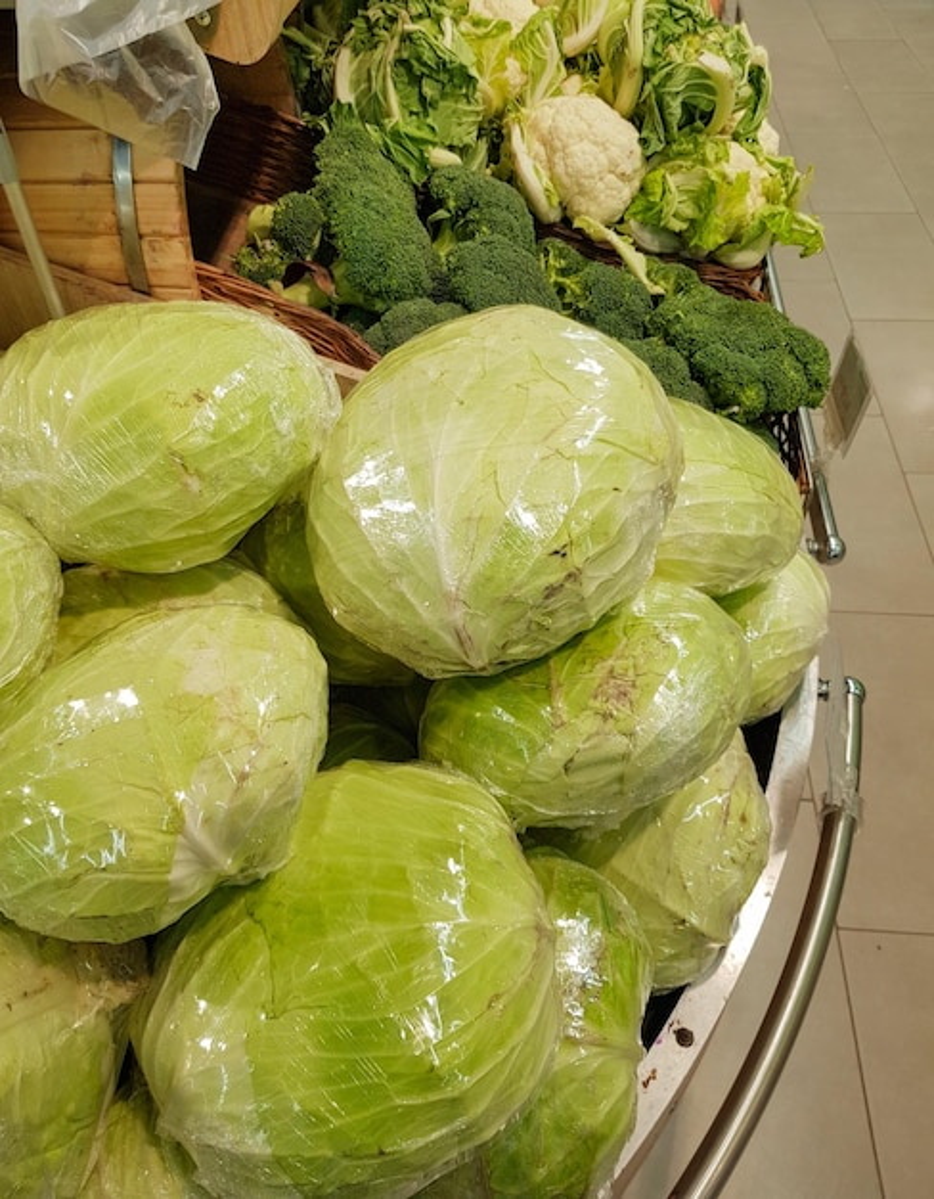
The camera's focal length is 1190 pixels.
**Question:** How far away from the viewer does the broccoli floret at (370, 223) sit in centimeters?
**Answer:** 102.8

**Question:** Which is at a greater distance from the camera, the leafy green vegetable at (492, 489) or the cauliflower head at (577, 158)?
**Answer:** cauliflower head

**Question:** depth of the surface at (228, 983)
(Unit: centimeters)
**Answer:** 54.7

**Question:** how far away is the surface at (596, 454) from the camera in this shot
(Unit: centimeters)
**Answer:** 58.7

